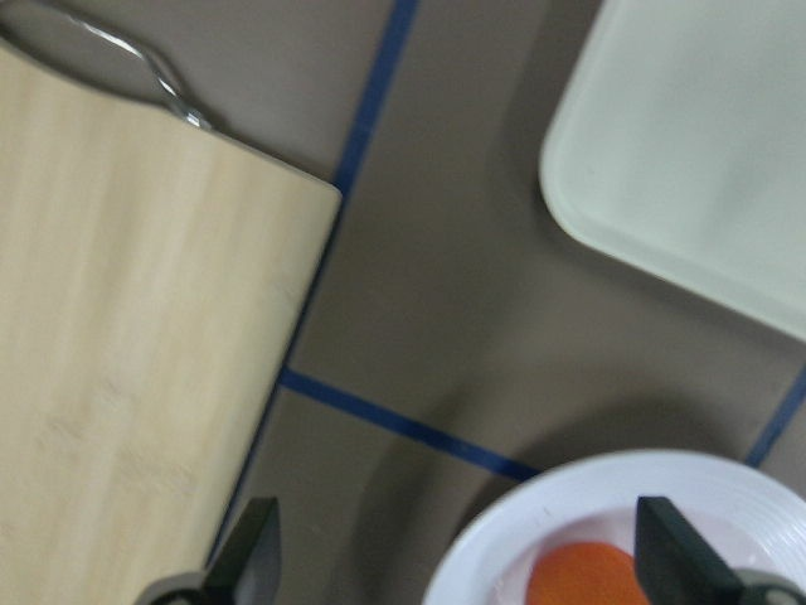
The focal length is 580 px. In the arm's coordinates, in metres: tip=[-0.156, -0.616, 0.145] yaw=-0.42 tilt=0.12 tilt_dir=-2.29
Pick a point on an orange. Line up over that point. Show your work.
Orange: pixel (586, 572)
Spot straight below the gripper: (440, 355)
Offset right in the image ≈ 0.075 m
Offset up in the image ≈ -0.109 m
Image right, in the arm's axes = (cos(yaw), sin(yaw)) = (cos(-0.42), sin(-0.42)) = (0.913, -0.408)
Image up, in the arm's axes = (-sin(yaw), cos(yaw)) = (0.408, 0.913)
Move = offset right × image right + offset up × image up = 0.075 × (0.913, -0.408) + (-0.109) × (0.408, 0.913) = (0.024, -0.130) m
Goal = tip + move = (-0.156, -0.616) + (0.024, -0.130) = (-0.132, -0.746) m
Distance to move = √(0.024² + (-0.130)²) = 0.132 m
Lined up to begin with (within 0.02 m)? 0.132 ≥ 0.02, so no
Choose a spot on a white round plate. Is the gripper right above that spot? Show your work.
White round plate: pixel (746, 513)
Spot straight below the gripper: (440, 355)
Offset right in the image ≈ 0.151 m
Offset up in the image ≈ -0.073 m
Image right, in the arm's axes = (cos(yaw), sin(yaw)) = (cos(-0.42), sin(-0.42)) = (0.913, -0.408)
Image up, in the arm's axes = (-sin(yaw), cos(yaw)) = (0.408, 0.913)
Move = offset right × image right + offset up × image up = 0.151 × (0.913, -0.408) + (-0.073) × (0.408, 0.913) = (0.108, -0.128) m
Goal = tip + move = (-0.156, -0.616) + (0.108, -0.128) = (-0.048, -0.744) m
Distance to move = √(0.108² + (-0.128)²) = 0.167 m
Lined up (within 0.02 m)? 0.167 ≥ 0.02, so no
